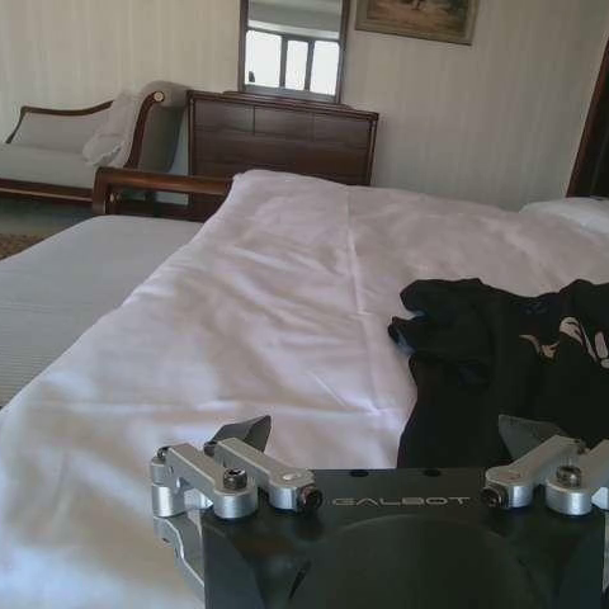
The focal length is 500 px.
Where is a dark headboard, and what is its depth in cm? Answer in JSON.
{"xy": [242, 132], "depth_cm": 305.8}
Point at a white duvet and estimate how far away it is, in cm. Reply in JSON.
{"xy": [261, 320], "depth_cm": 56.8}
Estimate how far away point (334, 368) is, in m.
0.480
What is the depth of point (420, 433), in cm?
39.2
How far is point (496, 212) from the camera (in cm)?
161.4
